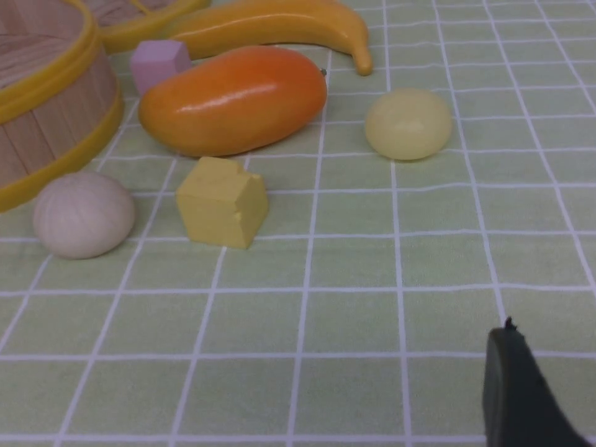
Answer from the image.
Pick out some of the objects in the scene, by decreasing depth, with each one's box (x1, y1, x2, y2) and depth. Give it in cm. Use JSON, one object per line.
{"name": "yellow toy banana", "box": [165, 0, 373, 76], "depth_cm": 47.3}
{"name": "purple block", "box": [130, 40, 192, 96], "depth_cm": 41.0}
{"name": "orange toy mango", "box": [138, 46, 327, 158], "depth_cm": 35.3}
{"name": "cream colored ball", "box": [364, 88, 453, 161], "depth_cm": 34.7}
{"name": "cream colored ball", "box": [33, 171, 136, 260], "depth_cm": 29.9}
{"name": "yellow block", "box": [176, 157, 269, 249], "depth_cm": 29.6}

